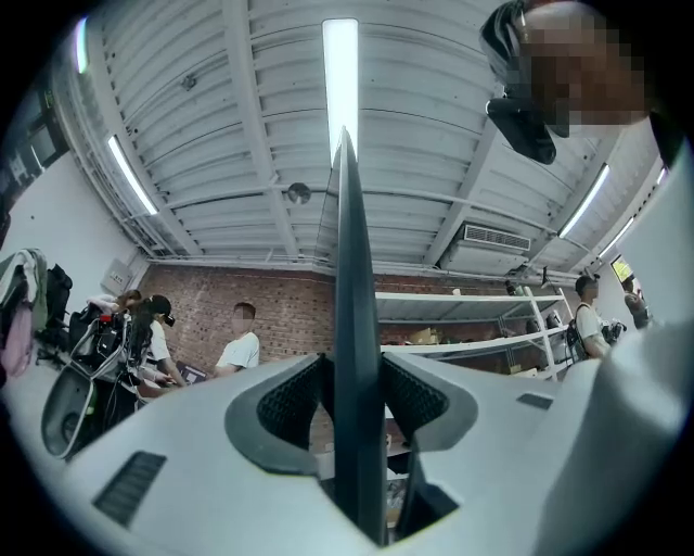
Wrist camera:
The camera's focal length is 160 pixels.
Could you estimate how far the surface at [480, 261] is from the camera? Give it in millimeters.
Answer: 1898 mm.
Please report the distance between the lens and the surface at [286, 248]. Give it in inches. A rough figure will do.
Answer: 85 in from the camera.
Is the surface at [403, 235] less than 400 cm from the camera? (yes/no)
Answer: yes
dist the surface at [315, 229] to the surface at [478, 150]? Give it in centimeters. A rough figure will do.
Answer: They're about 204 cm apart.
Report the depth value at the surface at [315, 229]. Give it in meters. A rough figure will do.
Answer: I'd say 2.10 m.
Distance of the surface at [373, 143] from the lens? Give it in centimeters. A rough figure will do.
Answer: That's 121 cm.
